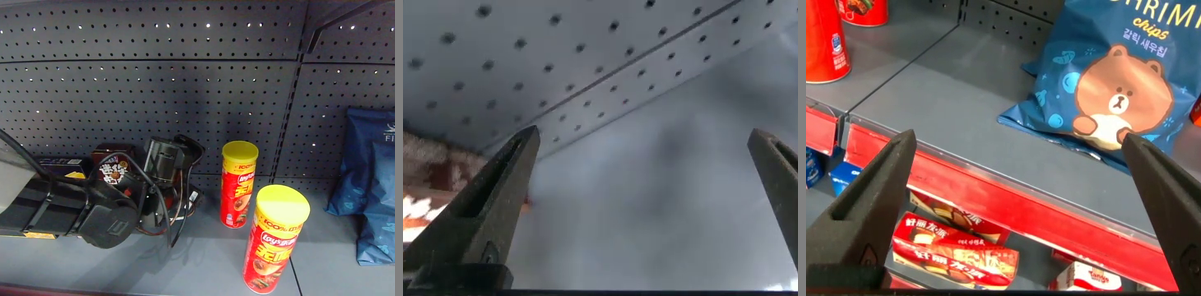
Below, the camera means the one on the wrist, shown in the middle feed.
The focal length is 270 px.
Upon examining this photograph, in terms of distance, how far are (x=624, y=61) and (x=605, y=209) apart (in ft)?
0.396

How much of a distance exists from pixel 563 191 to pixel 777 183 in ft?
0.619

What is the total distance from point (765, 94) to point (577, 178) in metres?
0.171

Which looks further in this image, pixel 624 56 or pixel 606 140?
pixel 606 140

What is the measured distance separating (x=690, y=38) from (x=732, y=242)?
0.147m

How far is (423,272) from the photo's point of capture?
0.064m

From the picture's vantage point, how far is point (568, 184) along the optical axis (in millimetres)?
251

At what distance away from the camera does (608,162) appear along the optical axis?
23.8cm

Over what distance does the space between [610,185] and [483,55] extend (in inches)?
5.35

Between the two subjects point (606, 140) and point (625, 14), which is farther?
point (606, 140)

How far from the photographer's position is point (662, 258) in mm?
194

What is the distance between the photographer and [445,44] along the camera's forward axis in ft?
0.480

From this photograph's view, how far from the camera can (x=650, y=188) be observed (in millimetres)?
214

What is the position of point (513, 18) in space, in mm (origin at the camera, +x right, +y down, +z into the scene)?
(-45, -68, 143)

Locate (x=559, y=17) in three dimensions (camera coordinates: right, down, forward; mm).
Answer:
(-22, -72, 149)

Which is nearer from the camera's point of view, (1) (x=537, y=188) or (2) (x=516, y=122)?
(2) (x=516, y=122)

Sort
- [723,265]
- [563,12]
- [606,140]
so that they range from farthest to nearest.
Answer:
[606,140] > [723,265] > [563,12]

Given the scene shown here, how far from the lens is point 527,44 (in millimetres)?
158

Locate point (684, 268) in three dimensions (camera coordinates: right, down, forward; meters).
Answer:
(0.060, 0.087, 0.185)

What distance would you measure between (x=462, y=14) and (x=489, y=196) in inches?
3.83

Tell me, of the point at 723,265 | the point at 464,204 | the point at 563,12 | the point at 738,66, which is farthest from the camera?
the point at 738,66

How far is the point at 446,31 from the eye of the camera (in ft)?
0.461

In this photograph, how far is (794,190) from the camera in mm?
84
